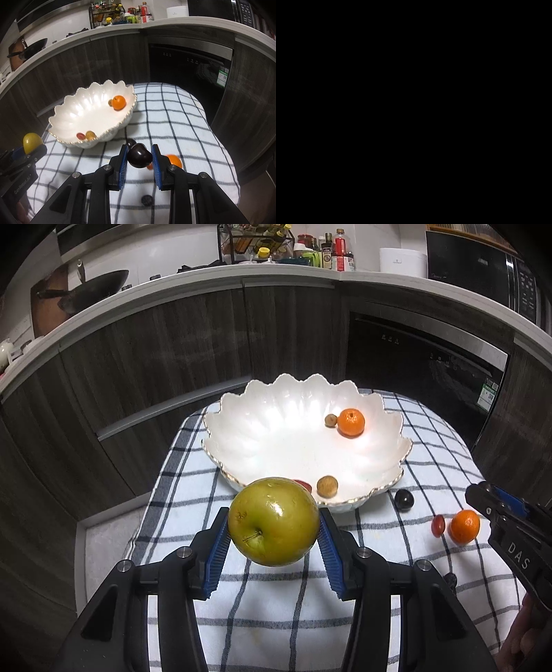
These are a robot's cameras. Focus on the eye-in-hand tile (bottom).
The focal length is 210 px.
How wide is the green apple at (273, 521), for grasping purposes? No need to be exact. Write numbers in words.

forty-four millimetres

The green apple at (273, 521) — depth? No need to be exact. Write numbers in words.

ninety millimetres

